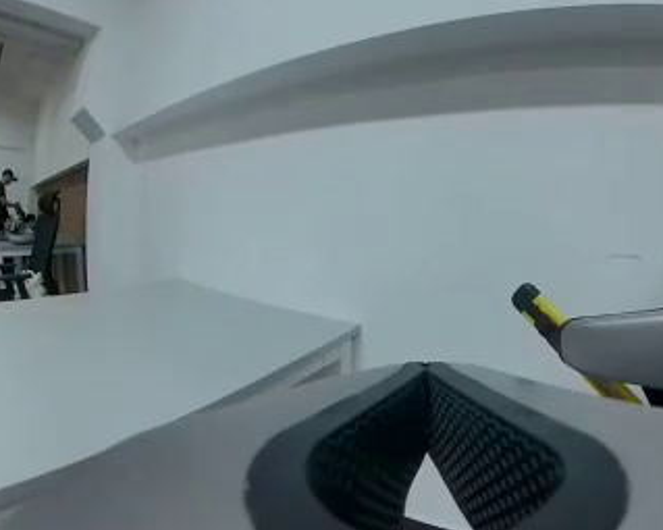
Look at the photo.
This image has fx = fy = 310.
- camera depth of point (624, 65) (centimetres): 36.7
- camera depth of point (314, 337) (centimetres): 81.6
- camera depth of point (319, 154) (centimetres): 90.2
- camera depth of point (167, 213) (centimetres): 156.1
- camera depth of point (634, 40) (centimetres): 33.1
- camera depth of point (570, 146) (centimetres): 48.1
